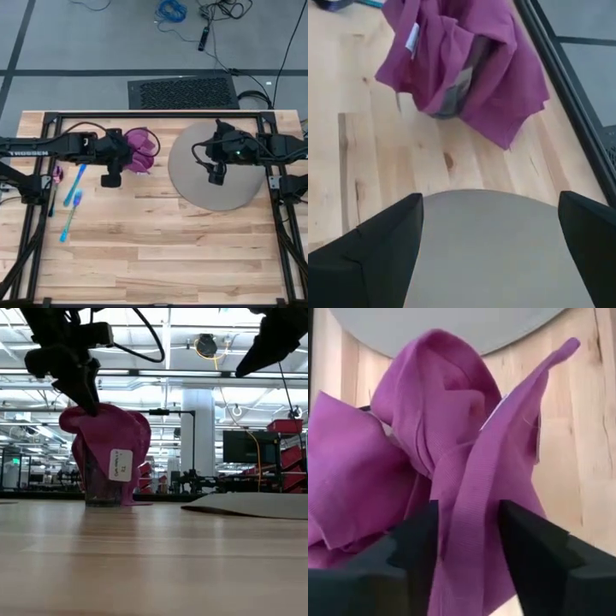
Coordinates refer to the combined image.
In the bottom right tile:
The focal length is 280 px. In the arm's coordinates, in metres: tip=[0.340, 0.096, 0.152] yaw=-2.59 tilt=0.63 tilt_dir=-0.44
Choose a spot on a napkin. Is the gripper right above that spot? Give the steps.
Napkin: pixel (427, 462)
Where the gripper would land: (471, 513)
Gap right in the image ≈ -0.016 m
Gap up in the image ≈ 0.020 m
Image right, in the arm's axes = (cos(yaw), sin(yaw)) = (cos(-2.59), sin(-2.59)) = (-0.852, -0.524)
Image up, in the arm's axes = (-sin(yaw), cos(yaw)) = (0.524, -0.852)
Move = gap right × image right + gap up × image up = -0.016 × (-0.852, -0.524) + 0.020 × (0.524, -0.852) = (0.024, -0.009) m
New position = tip + move = (0.340, 0.096) + (0.024, -0.009) = (0.364, 0.087) m
Distance to move = √(0.024² + (-0.009)²) = 0.026 m
Lined up (within 0.02 m)? 0.026 ≥ 0.02, so no
